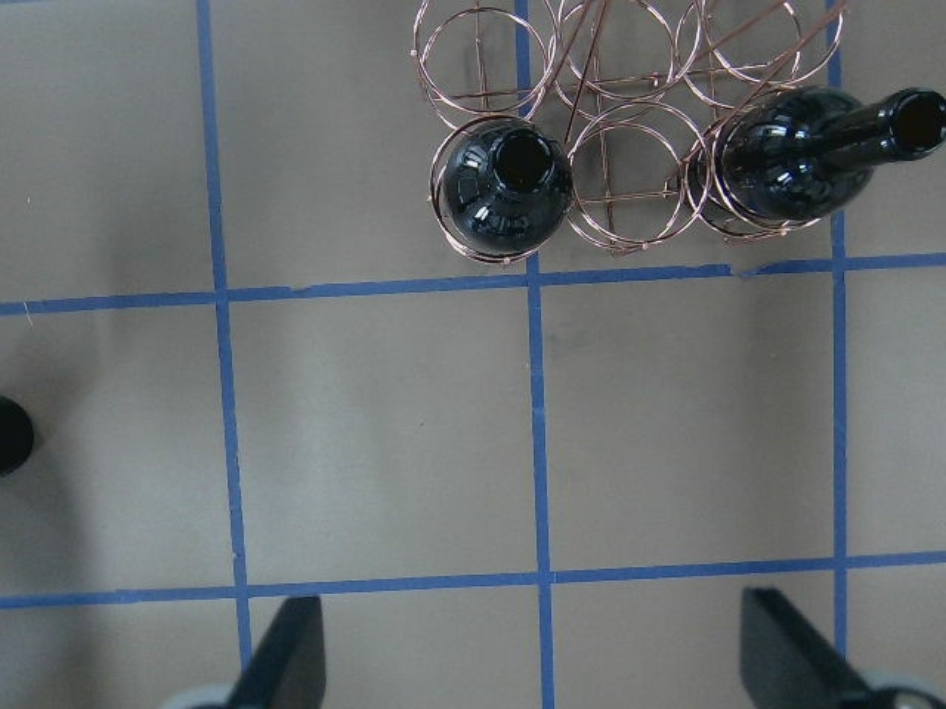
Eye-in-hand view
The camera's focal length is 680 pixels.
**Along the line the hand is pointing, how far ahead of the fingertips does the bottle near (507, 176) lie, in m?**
0.128 meters

